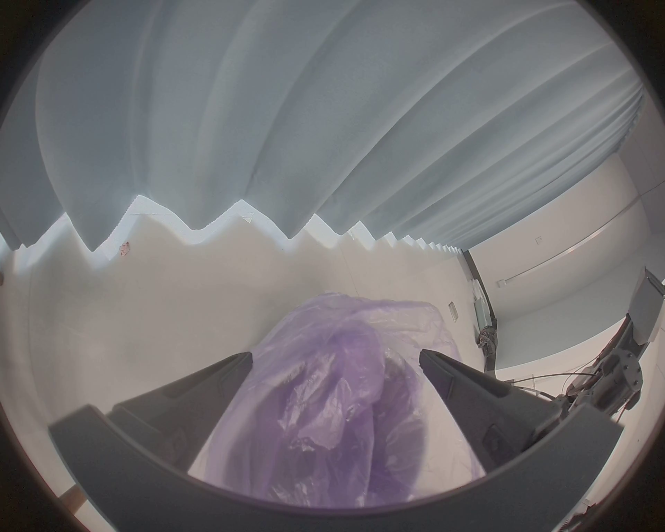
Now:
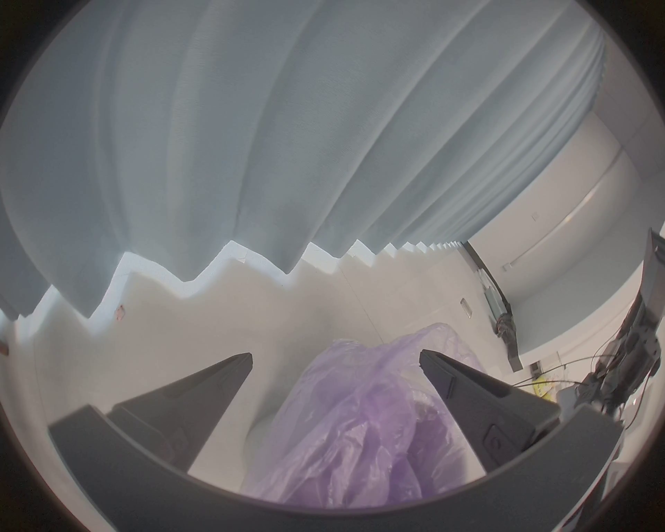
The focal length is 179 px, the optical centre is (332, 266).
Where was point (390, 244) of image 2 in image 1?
[391, 233]
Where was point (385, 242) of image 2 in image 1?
[387, 230]
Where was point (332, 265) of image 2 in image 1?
[332, 240]
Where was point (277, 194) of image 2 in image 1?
[294, 161]
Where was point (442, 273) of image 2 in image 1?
[436, 273]
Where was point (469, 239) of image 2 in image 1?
[470, 248]
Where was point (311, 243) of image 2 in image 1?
[315, 215]
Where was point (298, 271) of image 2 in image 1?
[300, 239]
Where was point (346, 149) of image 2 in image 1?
[363, 130]
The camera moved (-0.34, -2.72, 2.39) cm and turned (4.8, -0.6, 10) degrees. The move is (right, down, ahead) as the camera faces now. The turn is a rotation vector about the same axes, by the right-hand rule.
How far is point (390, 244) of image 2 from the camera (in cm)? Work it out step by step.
Match in image 1: (391, 233)
Lens distortion: small
With the camera's turn undone = (391, 233) rotated by (-4.8, 0.6, -10) degrees = (387, 238)
Disparity in y = 238 - 244 = -6 px, too small to triangulate
Depth ~ 80.5 cm
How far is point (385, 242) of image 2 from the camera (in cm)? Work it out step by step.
Match in image 1: (387, 230)
Lens distortion: small
With the camera's turn undone = (387, 230) rotated by (-4.8, 0.6, -10) degrees = (382, 236)
Disparity in y = 236 - 242 = -6 px, too small to triangulate
Depth ~ 60.9 cm
